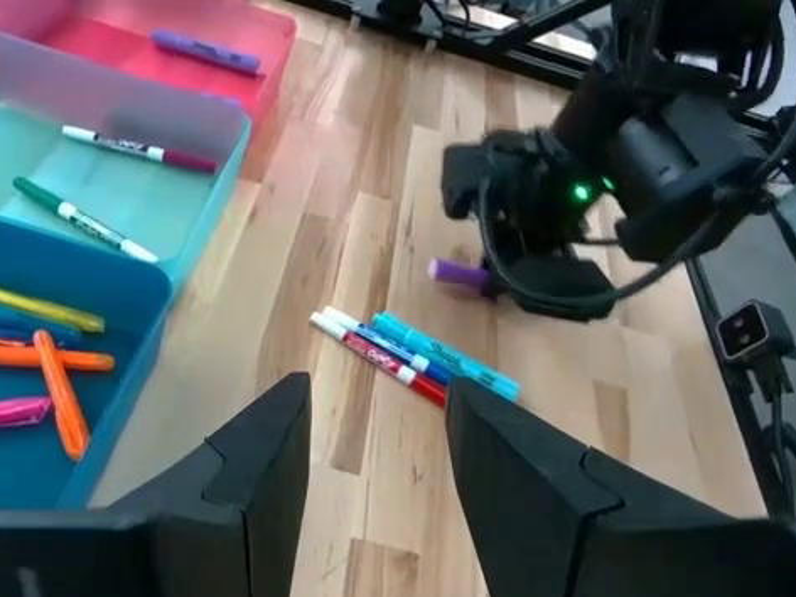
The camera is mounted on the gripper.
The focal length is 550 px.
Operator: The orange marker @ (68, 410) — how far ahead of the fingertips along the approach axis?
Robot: approx. 190 millimetres
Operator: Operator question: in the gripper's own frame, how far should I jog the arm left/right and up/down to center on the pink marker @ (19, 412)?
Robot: left by 200 millimetres and down by 112 millimetres
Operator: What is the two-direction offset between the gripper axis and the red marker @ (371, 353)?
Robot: right by 13 millimetres and down by 117 millimetres
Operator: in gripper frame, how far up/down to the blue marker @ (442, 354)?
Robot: down by 120 millimetres
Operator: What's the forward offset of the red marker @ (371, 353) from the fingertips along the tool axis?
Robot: approx. 278 millimetres
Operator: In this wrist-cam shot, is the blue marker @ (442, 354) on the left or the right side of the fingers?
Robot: right
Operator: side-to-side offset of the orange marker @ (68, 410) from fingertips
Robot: left by 174 millimetres
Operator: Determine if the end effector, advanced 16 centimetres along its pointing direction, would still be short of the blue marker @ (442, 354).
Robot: yes
